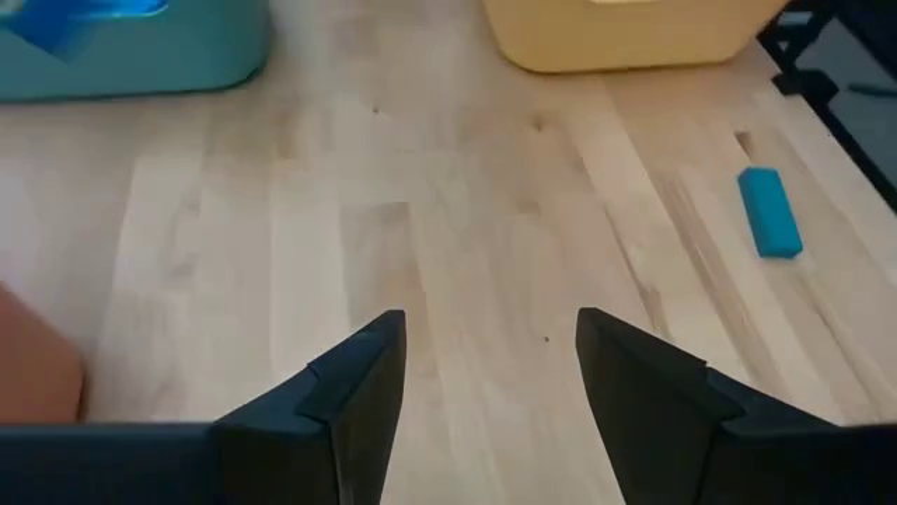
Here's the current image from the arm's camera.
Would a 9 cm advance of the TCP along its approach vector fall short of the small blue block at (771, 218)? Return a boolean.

True

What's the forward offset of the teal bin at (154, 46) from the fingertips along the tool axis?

0.244 m

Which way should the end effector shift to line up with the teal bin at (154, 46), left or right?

Left

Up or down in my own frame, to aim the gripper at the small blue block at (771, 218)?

Down

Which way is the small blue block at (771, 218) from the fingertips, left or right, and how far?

Right: 0.216 m

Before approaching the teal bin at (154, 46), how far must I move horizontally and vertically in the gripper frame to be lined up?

Left: 0.216 m and up: 0.086 m

